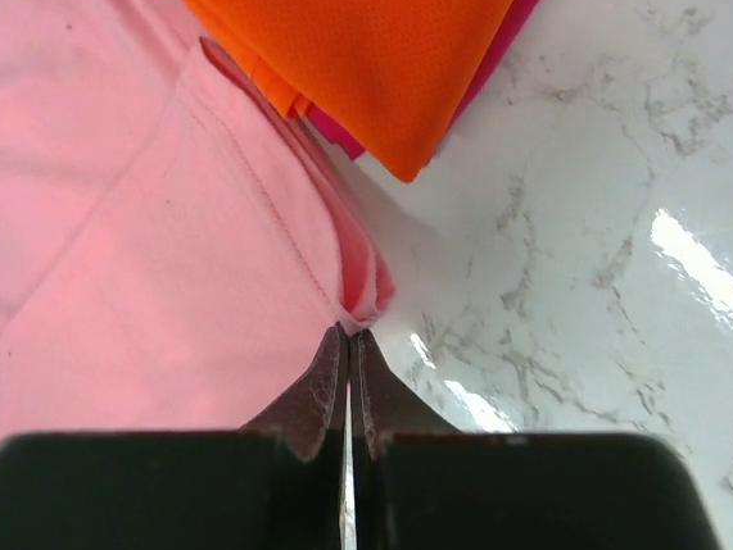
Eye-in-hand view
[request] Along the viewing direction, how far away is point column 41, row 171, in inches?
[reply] Around 8.8 in.
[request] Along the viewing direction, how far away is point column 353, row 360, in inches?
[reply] Around 4.6 in.
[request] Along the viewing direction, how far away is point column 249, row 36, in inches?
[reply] Around 4.9 in.
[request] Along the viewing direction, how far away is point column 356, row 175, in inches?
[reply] Around 6.7 in.
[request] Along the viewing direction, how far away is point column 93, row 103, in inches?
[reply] Around 8.0 in.
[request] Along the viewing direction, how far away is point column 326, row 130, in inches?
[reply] Around 6.2 in.
